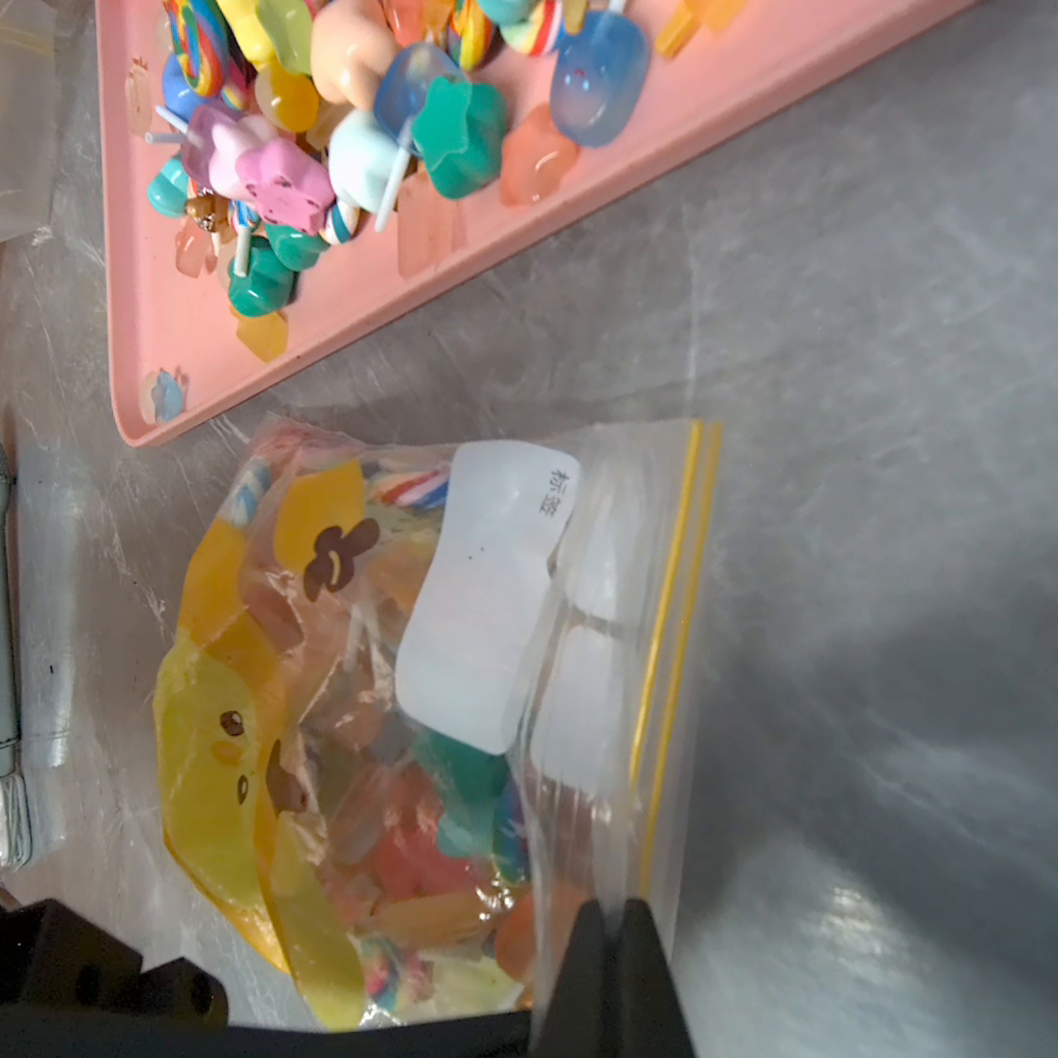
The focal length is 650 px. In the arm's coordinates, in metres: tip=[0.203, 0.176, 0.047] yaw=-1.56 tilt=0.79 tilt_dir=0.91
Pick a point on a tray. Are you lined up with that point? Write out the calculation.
Tray: at (754, 66)
Where the gripper would land if lowered straight down: (740, 848)
Error right in the picture: about 0.004 m
Error up in the picture: about 0.135 m
Picture right, in the arm's axes = (cos(yaw), sin(yaw)) = (cos(-1.56), sin(-1.56)) = (0.011, -1.000)
Picture up, in the arm's axes = (-sin(yaw), cos(yaw)) = (1.000, 0.011)
Move = error right * picture right + error up * picture up = 0.004 * (0.011, -1.000) + 0.135 * (1.000, 0.011) = (0.135, -0.003) m
Goal = tip + move = (0.203, 0.176) + (0.135, -0.003) = (0.338, 0.173) m
Length of the move = sqrt(0.135^2 + (-0.003)^2) = 0.135 m
Lined up (within 0.02 m)? 0.135 >= 0.02, so no
